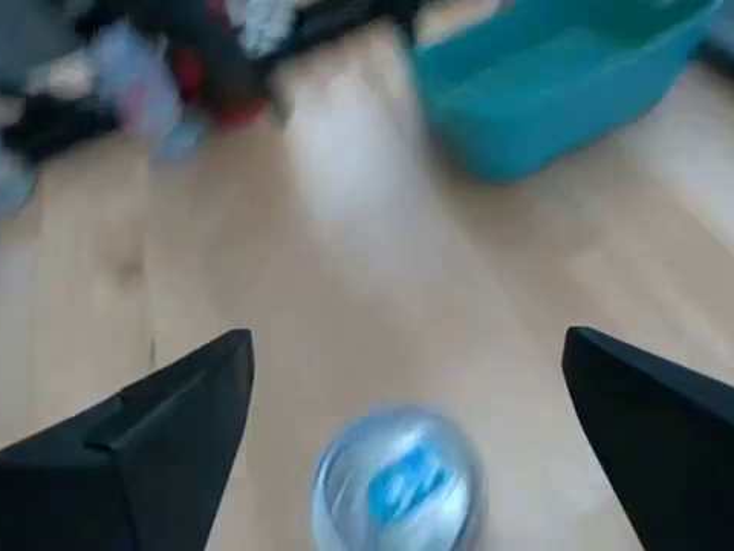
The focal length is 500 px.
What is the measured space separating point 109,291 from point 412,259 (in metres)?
0.244

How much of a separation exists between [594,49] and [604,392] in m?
0.430

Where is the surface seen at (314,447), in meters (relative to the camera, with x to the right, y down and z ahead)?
(-0.031, 0.102, 0.293)

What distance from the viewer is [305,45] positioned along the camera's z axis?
52.6 centimetres

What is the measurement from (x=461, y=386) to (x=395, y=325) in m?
0.059

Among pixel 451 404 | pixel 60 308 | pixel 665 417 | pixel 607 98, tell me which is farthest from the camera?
pixel 60 308

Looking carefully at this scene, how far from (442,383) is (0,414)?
315 millimetres

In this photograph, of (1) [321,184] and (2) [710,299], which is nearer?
(2) [710,299]

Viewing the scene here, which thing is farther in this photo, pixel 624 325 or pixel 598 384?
pixel 624 325

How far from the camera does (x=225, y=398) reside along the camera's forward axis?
8.8 cm

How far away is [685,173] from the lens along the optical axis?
343 mm

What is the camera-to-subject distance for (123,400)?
73 mm

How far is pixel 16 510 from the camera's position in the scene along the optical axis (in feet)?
0.142

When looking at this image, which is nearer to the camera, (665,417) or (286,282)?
(665,417)

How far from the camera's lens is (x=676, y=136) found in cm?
36.2

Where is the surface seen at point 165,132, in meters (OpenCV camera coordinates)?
(-0.180, -0.128, 0.444)

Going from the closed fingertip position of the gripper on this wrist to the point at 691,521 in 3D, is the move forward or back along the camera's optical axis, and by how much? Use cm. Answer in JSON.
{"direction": "back", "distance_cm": 3.7}

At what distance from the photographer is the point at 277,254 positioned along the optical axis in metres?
0.381

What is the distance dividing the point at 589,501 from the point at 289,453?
0.165m

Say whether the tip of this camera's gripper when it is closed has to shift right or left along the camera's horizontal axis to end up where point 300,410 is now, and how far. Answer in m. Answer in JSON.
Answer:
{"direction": "left", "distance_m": 0.052}

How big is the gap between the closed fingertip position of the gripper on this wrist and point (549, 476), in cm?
19.2

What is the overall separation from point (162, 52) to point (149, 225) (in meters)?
0.145

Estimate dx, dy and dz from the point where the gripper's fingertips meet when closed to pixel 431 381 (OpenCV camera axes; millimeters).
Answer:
(28, 46, 191)

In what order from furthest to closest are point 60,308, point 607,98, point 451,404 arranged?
point 60,308
point 607,98
point 451,404

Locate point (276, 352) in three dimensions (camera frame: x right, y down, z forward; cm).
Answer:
(-6.1, 5.2, 33.4)

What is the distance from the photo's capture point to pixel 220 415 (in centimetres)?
8.7

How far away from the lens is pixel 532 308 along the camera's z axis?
0.312 metres
